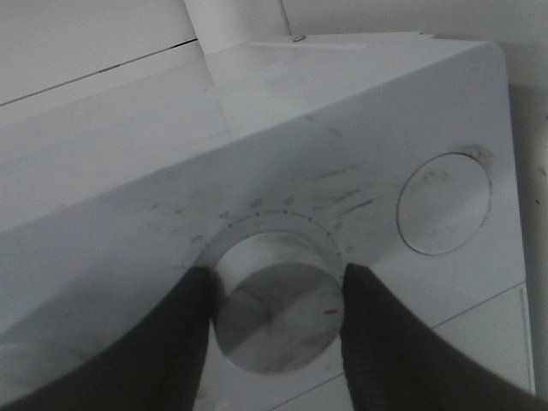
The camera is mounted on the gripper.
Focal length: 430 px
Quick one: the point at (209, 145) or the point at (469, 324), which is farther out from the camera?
point at (469, 324)

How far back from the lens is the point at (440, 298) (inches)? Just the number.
6.0

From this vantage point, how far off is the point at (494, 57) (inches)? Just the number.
5.1

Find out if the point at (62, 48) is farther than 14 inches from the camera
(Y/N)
Y.

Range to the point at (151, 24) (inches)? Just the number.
36.2

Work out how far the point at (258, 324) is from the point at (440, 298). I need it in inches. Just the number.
3.0

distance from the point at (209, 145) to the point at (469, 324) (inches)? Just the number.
4.7

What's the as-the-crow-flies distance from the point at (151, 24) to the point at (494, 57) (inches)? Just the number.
35.8

